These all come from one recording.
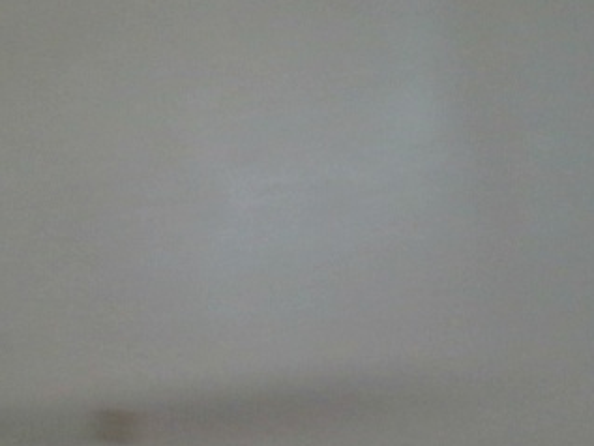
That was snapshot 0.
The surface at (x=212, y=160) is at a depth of 50.7 centimeters.
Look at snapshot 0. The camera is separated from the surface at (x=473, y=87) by 52.0 centimeters.
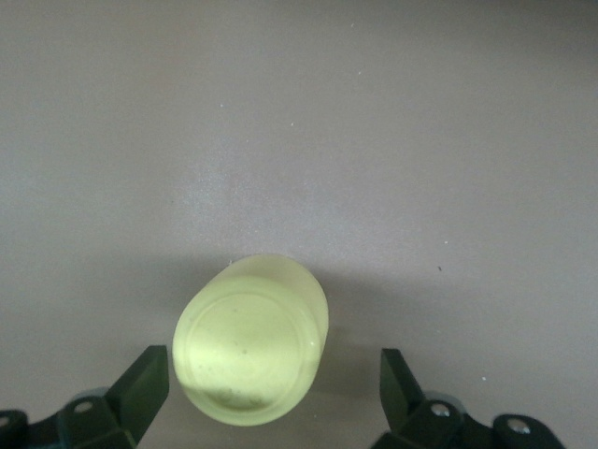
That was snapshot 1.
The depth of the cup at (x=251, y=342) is 13.2 centimeters.
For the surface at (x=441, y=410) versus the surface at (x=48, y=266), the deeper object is the surface at (x=48, y=266).
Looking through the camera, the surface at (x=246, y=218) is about 22.0 centimeters away.
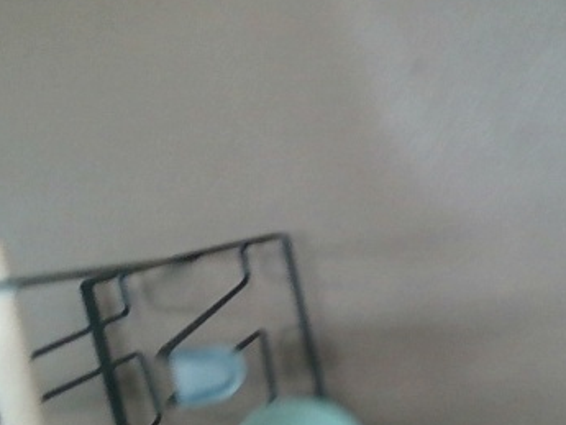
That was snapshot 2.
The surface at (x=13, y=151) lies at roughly 41.3 centimeters from the camera.
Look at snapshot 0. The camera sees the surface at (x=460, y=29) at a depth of 52.2 centimeters.
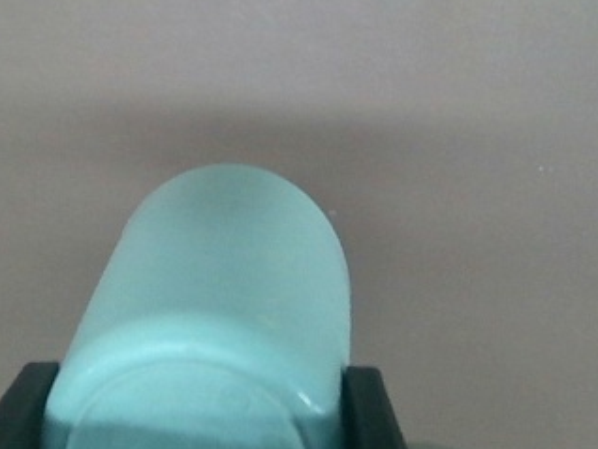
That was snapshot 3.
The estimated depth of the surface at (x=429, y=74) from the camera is 37.1 centimeters.
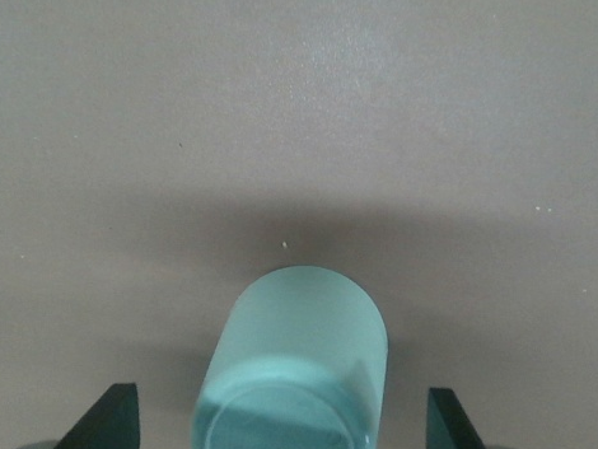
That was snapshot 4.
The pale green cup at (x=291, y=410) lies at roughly 14.4 centimeters from the camera.
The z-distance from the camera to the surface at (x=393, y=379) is 22.3 centimeters.
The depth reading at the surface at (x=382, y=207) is 21.2 centimeters.
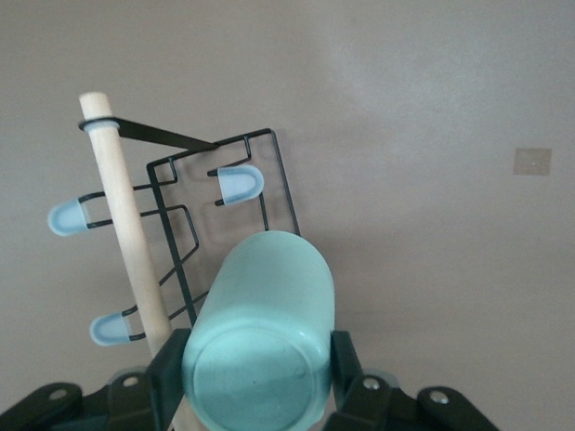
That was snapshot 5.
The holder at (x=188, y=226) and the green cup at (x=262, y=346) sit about 25.6 centimeters from each other.
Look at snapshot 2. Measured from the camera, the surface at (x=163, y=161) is 38.9 centimeters away.
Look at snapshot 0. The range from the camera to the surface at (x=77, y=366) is 49.3 centimeters.
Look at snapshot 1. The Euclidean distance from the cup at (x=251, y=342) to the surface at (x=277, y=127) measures 13.9 centimeters.
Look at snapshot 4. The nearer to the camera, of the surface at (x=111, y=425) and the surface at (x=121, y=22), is the surface at (x=111, y=425).
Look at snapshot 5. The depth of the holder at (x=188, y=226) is 36.2 centimeters.
